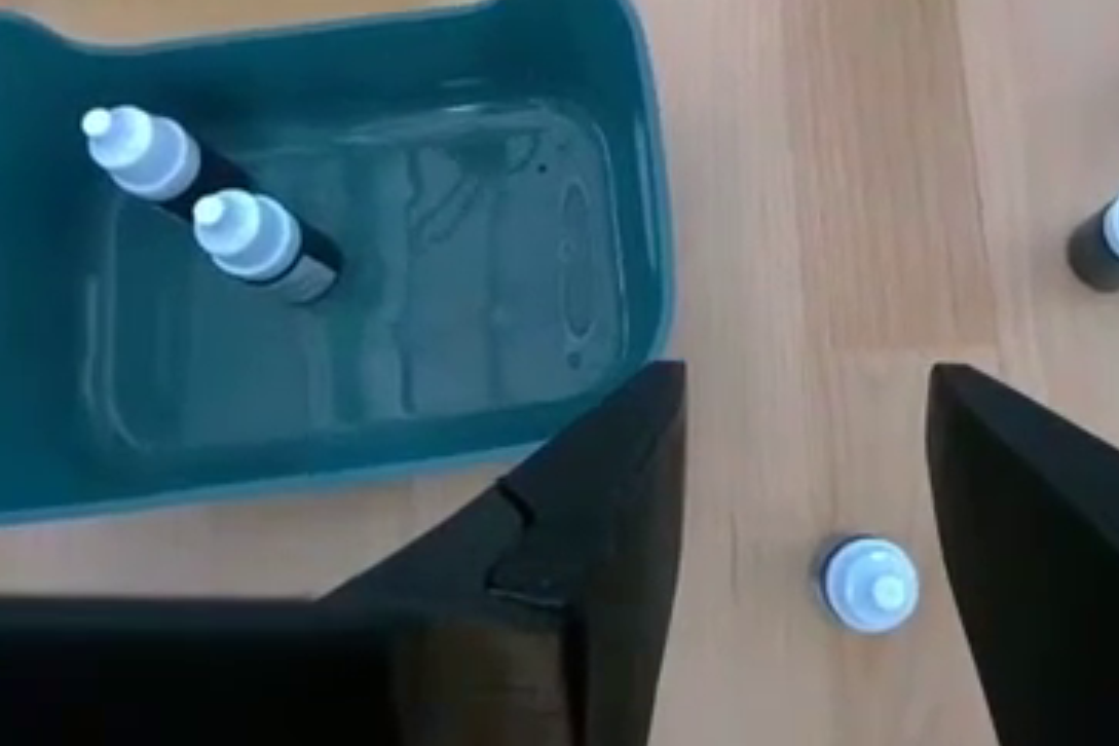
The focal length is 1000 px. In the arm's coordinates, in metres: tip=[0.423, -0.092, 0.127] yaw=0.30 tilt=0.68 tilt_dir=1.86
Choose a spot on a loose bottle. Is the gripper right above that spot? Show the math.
Loose bottle: pixel (867, 587)
Going straight down, the gripper lands at: (753, 494)
Error right in the image ≈ 0.019 m
Error up in the image ≈ -0.020 m
Image right, in the arm's axes = (cos(yaw), sin(yaw)) = (cos(0.30), sin(0.30)) = (0.955, 0.296)
Image up, in the arm's axes = (-sin(yaw), cos(yaw)) = (-0.296, 0.955)
Move = error right × image right + error up × image up = 0.019 × (0.955, 0.296) + (-0.020) × (-0.296, 0.955) = (0.024, -0.013) m
New position = tip + move = (0.423, -0.092) + (0.024, -0.013) = (0.447, -0.105) m
Distance to move = √(0.024² + (-0.013)²) = 0.027 m
Lined up (within 0.02 m)? 0.027 ≥ 0.02, so no
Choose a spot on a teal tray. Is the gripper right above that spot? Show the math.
Teal tray: pixel (457, 254)
Going straight down, the gripper lands at: (753, 494)
Error right in the image ≈ -0.072 m
Error up in the image ≈ 0.057 m
Image right, in the arm's axes = (cos(yaw), sin(yaw)) = (cos(0.30), sin(0.30)) = (0.955, 0.296)
Image up, in the arm's axes = (-sin(yaw), cos(yaw)) = (-0.296, 0.955)
Move = error right × image right + error up × image up = -0.072 × (0.955, 0.296) + 0.057 × (-0.296, 0.955) = (-0.086, 0.033) m
New position = tip + move = (0.423, -0.092) + (-0.086, 0.033) = (0.337, -0.059) m
Distance to move = √((-0.086)² + 0.033²) = 0.092 m
Lined up (within 0.02 m)? 0.092 ≥ 0.02, so no
